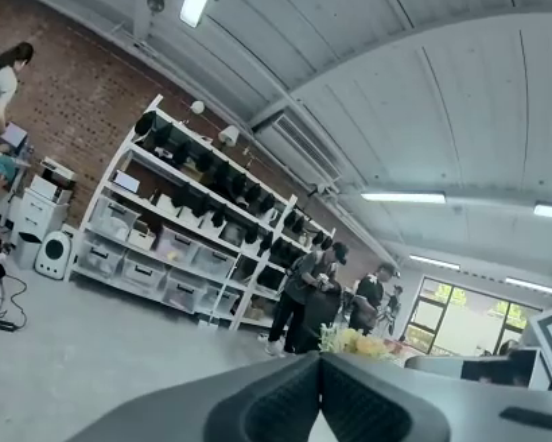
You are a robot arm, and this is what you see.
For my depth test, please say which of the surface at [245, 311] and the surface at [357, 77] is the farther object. surface at [245, 311]
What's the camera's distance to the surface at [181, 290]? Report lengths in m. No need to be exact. 2.0
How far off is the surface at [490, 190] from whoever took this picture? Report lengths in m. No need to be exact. 1.6
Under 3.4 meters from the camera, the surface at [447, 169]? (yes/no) yes
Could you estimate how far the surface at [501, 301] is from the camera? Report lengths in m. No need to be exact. 2.7
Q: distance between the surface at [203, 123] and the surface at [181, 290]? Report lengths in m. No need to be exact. 2.2
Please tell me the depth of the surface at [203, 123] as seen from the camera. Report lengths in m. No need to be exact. 2.8
